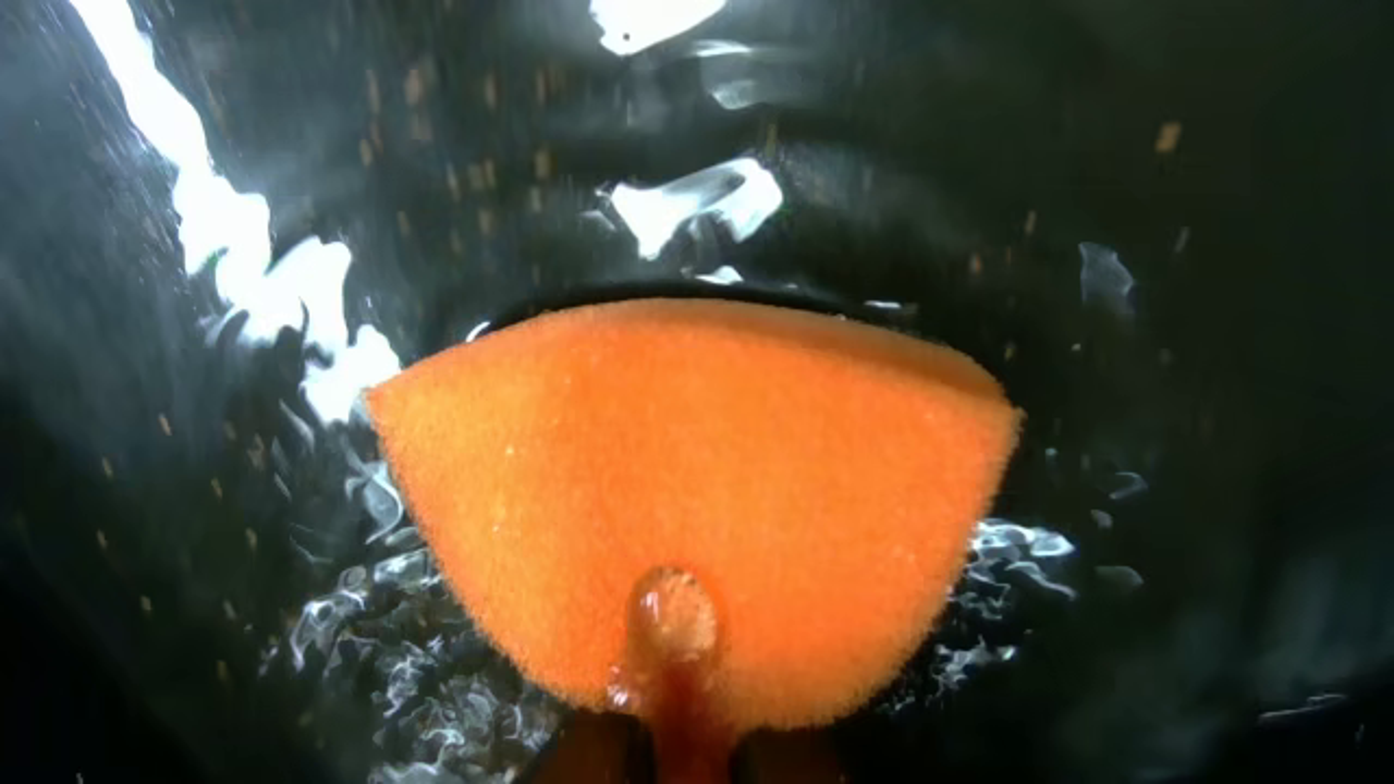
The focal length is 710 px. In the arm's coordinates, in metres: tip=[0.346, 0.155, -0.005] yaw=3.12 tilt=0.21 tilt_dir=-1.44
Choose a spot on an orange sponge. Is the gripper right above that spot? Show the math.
Orange sponge: pixel (752, 445)
Spot straight below the gripper: (691, 644)
Error right in the image ~ 0.007 m
Error up in the image ~ 0.032 m
Image right, in the arm's axes = (cos(yaw), sin(yaw)) = (cos(3.12), sin(3.12)) = (-1.000, 0.022)
Image up, in the arm's axes = (-sin(yaw), cos(yaw)) = (-0.022, -1.000)
Move = error right * image right + error up * image up = 0.007 * (-1.000, 0.022) + 0.032 * (-0.022, -1.000) = (-0.008, -0.032) m
New position = tip + move = (0.346, 0.155) + (-0.008, -0.032) = (0.338, 0.123) m
Length of the move = sqrt((-0.008)**2 + (-0.032)**2) = 0.033 m
Lined up (within 0.02 m)? 0.033 >= 0.02, so no
